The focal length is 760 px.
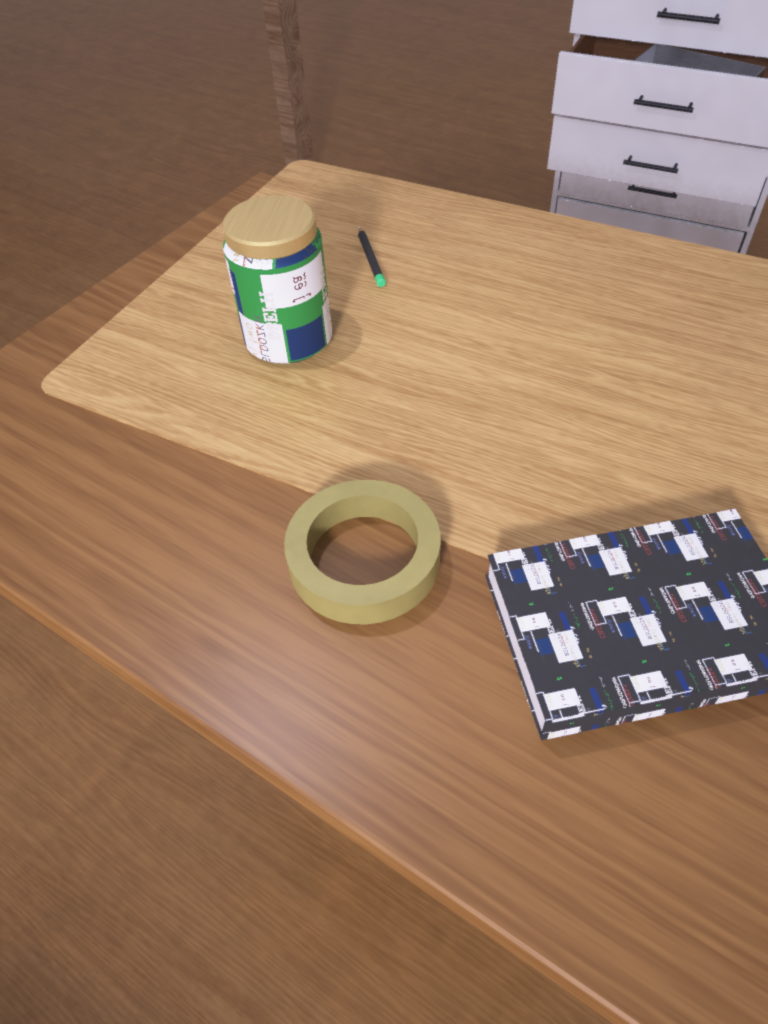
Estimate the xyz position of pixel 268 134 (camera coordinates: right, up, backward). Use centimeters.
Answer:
(-42.7, 139.5, -281.1)

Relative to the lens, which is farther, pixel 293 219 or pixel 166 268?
pixel 166 268

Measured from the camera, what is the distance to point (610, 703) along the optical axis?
43.5 centimetres

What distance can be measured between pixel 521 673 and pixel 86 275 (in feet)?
7.24

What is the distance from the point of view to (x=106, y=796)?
129.2cm

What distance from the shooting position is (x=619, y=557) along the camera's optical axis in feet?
1.63

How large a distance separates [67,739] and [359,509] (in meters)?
1.06

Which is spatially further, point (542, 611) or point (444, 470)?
point (444, 470)

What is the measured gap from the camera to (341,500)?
54.0 cm

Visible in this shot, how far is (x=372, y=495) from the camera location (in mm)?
540

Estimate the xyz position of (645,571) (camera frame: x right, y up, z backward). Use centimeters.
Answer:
(16.9, -3.8, -49.0)

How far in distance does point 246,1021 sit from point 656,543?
0.99 m

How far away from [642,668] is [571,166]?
178.3 cm

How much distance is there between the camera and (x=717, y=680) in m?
0.44

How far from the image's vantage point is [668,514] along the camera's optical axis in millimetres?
550

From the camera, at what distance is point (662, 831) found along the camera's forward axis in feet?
1.36

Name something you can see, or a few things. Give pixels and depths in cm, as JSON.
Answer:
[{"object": "jar", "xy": [278, 277], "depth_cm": 59.8}]
